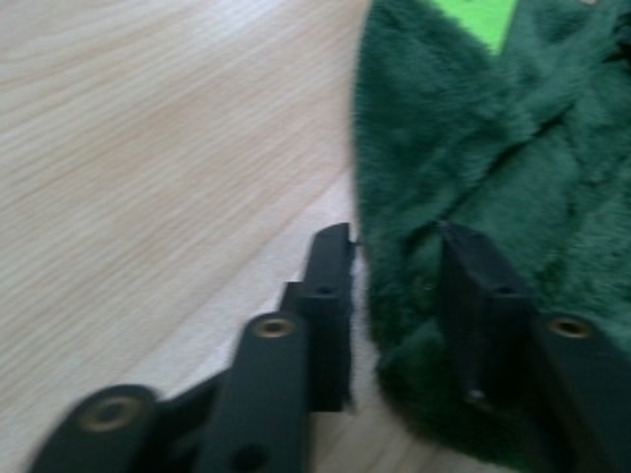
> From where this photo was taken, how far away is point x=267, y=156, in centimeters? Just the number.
12.7
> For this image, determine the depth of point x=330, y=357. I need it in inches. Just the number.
2.9
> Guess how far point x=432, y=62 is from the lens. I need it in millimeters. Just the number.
105
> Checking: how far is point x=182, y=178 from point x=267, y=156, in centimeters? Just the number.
2.5
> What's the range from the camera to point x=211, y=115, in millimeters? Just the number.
133
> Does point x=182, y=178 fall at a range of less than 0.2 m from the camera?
Yes
